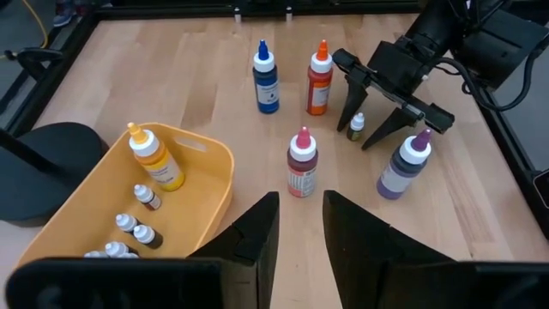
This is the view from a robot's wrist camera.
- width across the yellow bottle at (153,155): 3.3 centimetres.
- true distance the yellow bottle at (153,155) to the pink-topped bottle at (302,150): 16.4 centimetres.
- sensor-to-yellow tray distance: 29.6 centimetres.
